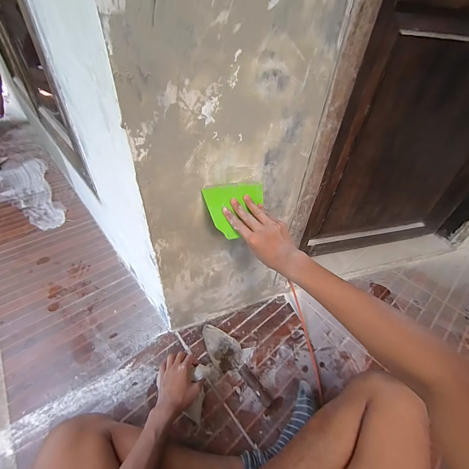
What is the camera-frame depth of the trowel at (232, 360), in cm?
64.5
